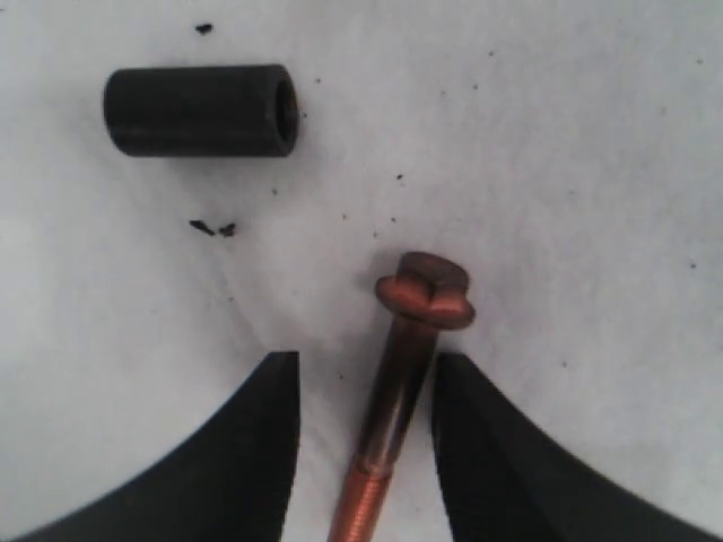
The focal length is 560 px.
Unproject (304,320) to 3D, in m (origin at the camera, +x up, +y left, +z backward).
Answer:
(-0.017, 0.013, -0.126)

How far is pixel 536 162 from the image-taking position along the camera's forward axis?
0.366 feet

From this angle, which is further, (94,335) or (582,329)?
(94,335)

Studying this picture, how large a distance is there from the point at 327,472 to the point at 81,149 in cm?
9.4

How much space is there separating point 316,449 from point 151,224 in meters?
0.07

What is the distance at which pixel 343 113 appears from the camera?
11.6cm

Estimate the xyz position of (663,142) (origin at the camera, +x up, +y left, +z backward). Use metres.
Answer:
(0.020, -0.057, -0.107)

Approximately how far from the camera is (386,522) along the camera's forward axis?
131 millimetres

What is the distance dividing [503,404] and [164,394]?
0.08 meters

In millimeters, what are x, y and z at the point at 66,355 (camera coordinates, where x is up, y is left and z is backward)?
(-27, 73, -138)

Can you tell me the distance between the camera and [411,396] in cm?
11.5

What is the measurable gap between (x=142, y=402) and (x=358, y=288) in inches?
2.43

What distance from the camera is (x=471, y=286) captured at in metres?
0.12

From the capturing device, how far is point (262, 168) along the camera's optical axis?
0.12 meters

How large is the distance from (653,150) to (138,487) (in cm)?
10.4

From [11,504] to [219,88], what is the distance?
128mm

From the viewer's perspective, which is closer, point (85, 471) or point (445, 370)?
point (445, 370)

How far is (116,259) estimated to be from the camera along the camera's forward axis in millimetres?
131

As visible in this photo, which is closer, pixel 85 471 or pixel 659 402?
pixel 659 402

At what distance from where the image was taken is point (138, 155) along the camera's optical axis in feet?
0.37

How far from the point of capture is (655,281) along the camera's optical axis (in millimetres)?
112
